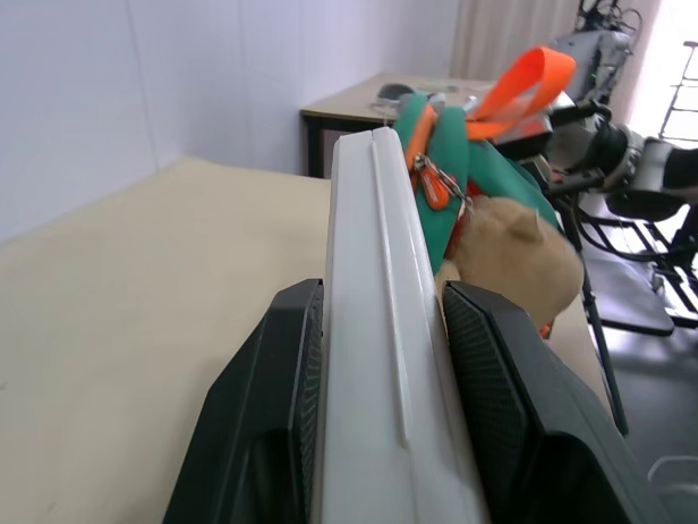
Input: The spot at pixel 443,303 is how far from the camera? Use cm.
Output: 10.1 cm
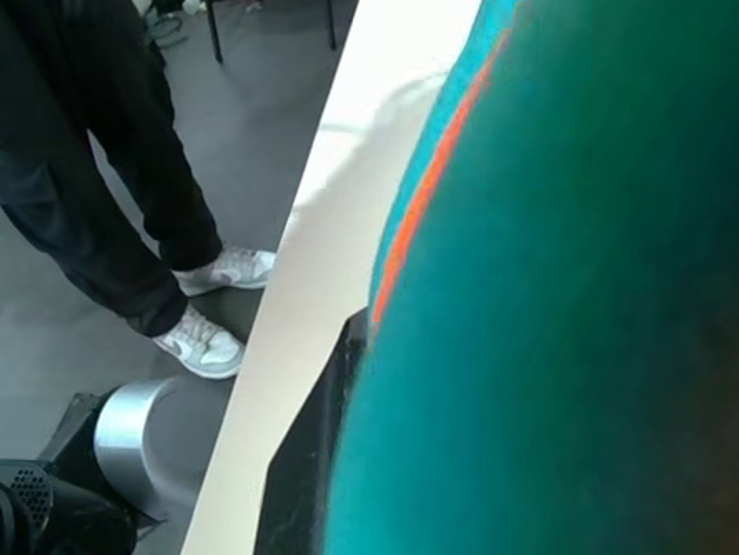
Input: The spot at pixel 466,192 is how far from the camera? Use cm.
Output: 6.4 cm
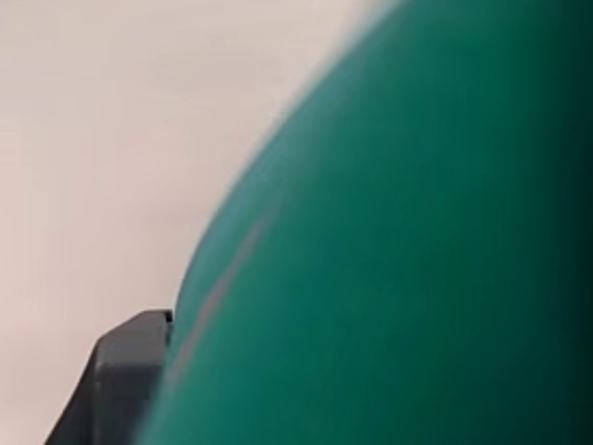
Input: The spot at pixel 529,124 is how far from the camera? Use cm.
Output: 7.1 cm
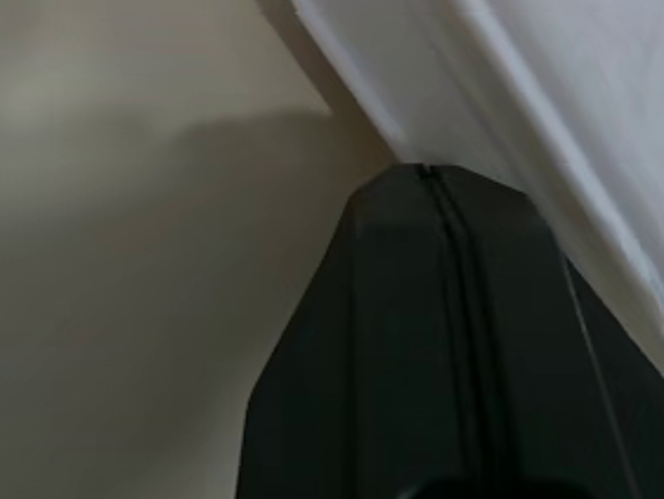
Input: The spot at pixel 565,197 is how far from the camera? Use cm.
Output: 8.7 cm
